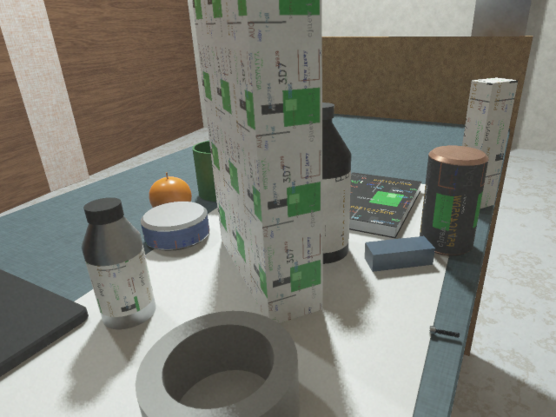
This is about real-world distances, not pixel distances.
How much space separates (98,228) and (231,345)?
0.153m

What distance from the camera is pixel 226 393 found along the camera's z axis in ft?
1.042

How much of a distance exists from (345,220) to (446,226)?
0.393ft

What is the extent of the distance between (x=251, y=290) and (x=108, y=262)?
0.141 metres

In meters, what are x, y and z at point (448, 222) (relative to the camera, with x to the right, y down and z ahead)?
(0.200, 0.017, 0.455)

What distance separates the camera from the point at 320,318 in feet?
1.276

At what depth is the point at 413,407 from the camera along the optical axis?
0.956 ft

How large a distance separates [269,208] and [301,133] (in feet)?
0.217

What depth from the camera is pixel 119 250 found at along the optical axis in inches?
14.32

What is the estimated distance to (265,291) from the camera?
14.64 inches

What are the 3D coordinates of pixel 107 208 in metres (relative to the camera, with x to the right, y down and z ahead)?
(-0.145, 0.000, 0.359)

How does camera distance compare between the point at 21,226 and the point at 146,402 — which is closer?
the point at 146,402

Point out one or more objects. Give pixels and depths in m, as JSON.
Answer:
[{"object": "can", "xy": [453, 198], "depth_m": 0.442}, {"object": "bottle", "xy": [116, 266], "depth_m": 0.367}, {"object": "block", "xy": [399, 254], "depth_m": 0.449}]

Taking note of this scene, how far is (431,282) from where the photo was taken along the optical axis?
16.90 inches

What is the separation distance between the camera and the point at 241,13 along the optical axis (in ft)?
0.931

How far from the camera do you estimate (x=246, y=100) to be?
0.312 meters

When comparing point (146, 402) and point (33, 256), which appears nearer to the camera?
point (146, 402)

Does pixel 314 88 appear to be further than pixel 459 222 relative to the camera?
No
